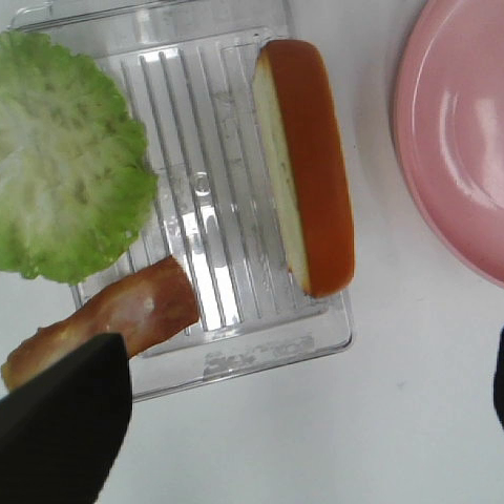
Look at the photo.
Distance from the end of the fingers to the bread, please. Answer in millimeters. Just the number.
70
